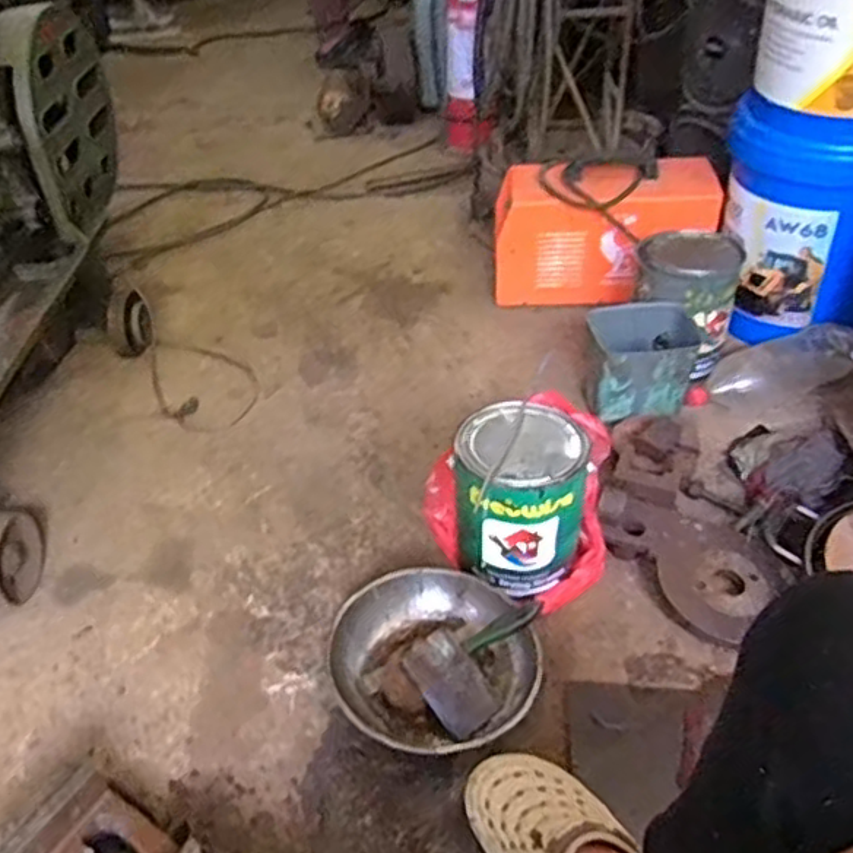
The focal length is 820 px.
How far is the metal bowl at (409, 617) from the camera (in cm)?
98.9
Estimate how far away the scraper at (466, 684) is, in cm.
96.6
